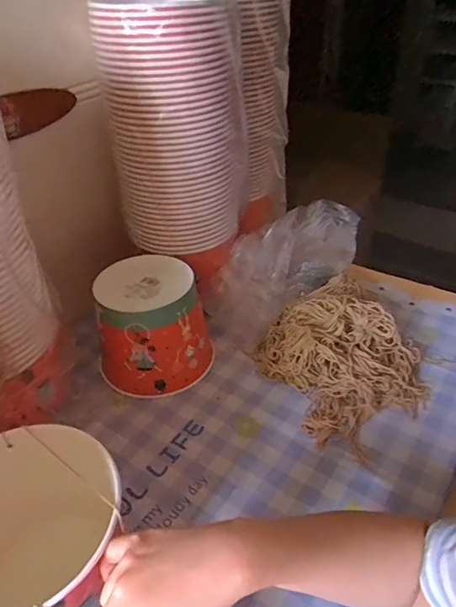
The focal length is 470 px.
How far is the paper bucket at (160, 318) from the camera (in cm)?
64.4
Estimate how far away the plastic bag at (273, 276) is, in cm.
75.9
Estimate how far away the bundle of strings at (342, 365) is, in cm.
62.9
